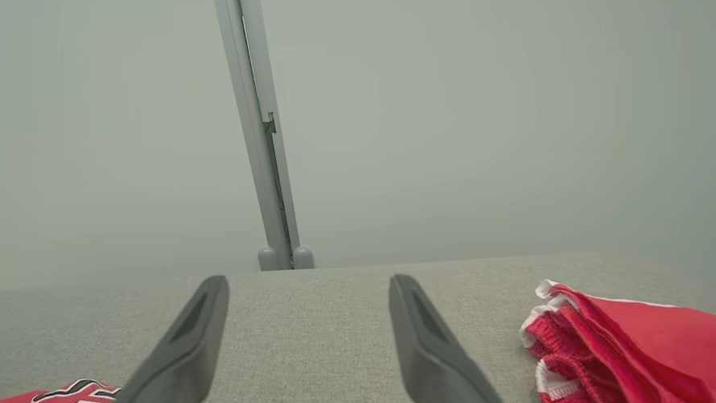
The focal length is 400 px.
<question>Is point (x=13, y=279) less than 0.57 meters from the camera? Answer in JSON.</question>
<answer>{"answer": false}</answer>
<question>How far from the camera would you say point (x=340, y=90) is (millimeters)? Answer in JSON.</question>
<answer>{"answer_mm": 680}</answer>
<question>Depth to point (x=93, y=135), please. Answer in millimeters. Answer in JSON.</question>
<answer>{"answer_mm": 713}</answer>
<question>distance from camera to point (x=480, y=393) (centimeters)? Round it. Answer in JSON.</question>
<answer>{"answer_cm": 7}</answer>
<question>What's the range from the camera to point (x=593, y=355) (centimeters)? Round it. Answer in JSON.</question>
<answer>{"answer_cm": 26}</answer>
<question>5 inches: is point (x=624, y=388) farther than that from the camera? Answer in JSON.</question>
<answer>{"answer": true}</answer>
